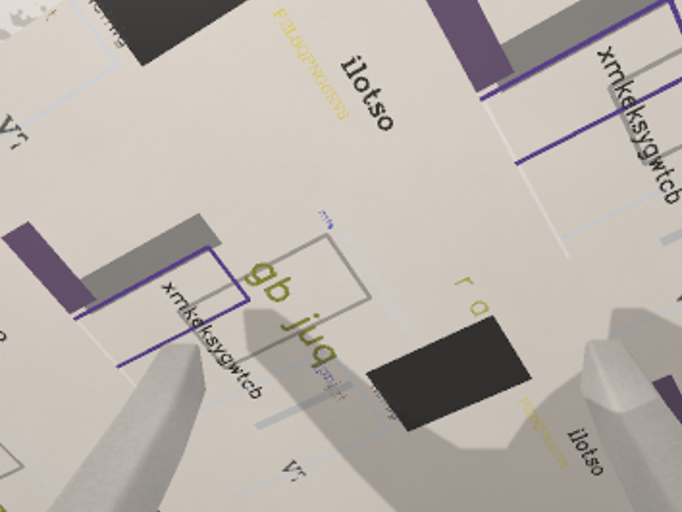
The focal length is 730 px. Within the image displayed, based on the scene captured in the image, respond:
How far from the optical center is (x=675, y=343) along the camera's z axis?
0.16 metres

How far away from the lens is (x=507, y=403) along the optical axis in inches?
6.57

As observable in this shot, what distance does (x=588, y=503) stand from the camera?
0.590 feet

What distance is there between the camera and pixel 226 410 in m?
0.17

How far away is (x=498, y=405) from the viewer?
167 millimetres
